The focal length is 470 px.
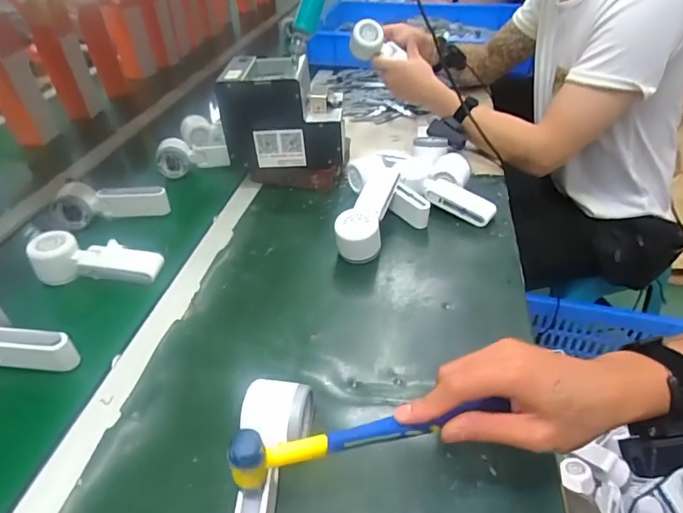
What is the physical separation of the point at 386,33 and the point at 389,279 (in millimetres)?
503

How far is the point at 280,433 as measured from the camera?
386 millimetres

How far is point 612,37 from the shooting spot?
2.259 ft

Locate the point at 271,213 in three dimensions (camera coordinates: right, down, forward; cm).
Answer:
(-10.6, -6.4, 70.5)

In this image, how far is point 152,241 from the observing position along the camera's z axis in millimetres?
729

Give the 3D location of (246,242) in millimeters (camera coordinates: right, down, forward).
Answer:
(-130, -19, 644)

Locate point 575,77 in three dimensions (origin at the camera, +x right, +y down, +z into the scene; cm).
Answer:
(37.0, -28.3, 74.1)

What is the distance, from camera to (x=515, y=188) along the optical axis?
38.33 inches

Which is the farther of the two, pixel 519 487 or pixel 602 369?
pixel 519 487

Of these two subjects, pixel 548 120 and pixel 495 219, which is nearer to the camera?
pixel 495 219

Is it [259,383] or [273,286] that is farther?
[273,286]

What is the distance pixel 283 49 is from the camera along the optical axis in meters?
1.559

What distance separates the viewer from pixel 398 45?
2.789 feet

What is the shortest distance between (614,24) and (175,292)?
0.722 meters

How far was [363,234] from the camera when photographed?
23.06 inches

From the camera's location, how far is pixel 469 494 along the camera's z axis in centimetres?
38.5

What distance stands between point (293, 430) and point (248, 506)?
68 mm

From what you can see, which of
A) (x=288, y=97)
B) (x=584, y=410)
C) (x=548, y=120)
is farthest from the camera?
(x=548, y=120)

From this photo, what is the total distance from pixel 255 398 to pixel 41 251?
1.240 feet

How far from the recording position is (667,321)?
93.4 cm

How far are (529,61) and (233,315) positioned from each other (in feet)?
2.930

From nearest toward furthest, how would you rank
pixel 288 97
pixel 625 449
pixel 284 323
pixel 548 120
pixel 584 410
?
1. pixel 584 410
2. pixel 625 449
3. pixel 284 323
4. pixel 288 97
5. pixel 548 120

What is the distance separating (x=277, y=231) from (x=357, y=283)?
15.9 cm
